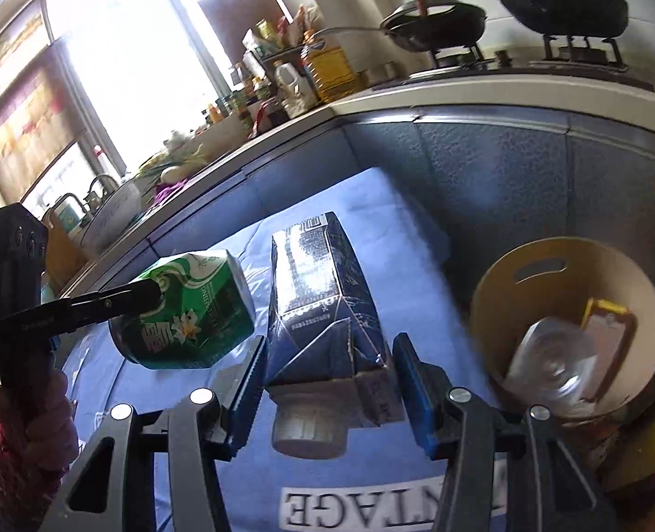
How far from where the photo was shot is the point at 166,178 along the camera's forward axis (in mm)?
1062

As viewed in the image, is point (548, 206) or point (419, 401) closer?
point (419, 401)

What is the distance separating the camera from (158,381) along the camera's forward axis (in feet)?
1.06

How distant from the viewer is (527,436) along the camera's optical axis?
0.172 ft

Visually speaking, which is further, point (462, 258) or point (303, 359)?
point (462, 258)

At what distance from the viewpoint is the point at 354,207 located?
397mm

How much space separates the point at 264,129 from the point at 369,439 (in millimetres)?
1242

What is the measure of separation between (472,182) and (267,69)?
1.02 metres

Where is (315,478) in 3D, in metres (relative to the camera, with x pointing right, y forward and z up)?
(-0.009, 0.164, -0.155)

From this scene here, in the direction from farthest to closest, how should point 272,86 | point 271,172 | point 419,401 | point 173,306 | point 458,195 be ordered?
point 272,86 > point 271,172 > point 458,195 > point 173,306 > point 419,401

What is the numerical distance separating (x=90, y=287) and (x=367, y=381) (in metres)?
1.05

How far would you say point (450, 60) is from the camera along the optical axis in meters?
0.58

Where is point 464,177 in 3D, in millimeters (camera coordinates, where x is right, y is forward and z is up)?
(310, 569, 202)

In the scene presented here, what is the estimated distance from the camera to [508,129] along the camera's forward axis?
38.1cm

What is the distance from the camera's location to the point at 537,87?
0.27m

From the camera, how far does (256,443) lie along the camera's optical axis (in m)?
0.20

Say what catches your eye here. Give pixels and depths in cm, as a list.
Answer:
- dark blue milk carton (323, 307): 10.8 cm
- round tan bin (559, 294): 27.3 cm

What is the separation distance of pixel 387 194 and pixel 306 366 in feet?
1.13
